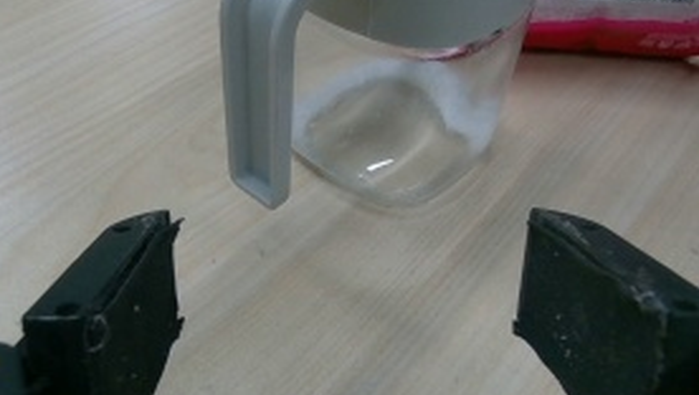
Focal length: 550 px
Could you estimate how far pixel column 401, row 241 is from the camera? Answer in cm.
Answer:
Roughly 19.3 cm.
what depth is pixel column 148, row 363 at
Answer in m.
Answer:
Roughly 0.078 m.
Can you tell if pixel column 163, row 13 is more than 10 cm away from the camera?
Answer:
Yes.
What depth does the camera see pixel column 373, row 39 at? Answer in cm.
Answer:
Roughly 15.5 cm.
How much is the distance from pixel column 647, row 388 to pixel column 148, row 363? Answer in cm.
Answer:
Roughly 6.7 cm.
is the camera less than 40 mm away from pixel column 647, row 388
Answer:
No.
